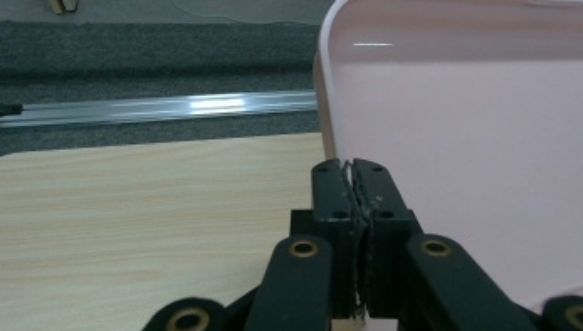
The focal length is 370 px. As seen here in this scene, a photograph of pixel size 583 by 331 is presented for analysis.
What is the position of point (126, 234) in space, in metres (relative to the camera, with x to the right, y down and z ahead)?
(-0.117, 0.049, 0.269)

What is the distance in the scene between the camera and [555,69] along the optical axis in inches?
7.79

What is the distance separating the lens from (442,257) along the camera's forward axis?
6.6 cm

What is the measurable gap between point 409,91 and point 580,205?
0.109 metres

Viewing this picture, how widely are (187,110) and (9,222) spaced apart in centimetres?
90.5

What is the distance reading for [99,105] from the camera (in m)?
1.107

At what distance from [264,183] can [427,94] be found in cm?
16.1

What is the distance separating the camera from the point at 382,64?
0.184 meters

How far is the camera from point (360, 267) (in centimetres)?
8.2

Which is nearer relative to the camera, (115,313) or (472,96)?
(472,96)

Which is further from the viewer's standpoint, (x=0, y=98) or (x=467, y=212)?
(x=0, y=98)

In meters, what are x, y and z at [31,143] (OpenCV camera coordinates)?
(-0.694, -0.058, 1.020)

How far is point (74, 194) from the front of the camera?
0.283 meters

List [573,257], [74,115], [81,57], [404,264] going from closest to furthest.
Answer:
[404,264] < [573,257] < [74,115] < [81,57]

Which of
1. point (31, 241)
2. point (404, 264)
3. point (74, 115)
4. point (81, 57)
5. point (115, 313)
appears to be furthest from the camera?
point (81, 57)

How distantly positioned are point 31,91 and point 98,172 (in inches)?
41.14

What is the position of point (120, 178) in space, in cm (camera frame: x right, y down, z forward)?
(-13.3, 1.1, 29.4)

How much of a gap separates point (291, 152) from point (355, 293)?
250mm

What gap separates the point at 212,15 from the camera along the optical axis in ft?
4.712

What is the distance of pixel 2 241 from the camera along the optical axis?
0.848 feet

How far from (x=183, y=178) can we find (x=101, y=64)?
43.50 inches

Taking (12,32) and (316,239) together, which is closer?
(316,239)

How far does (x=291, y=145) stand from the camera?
331 mm
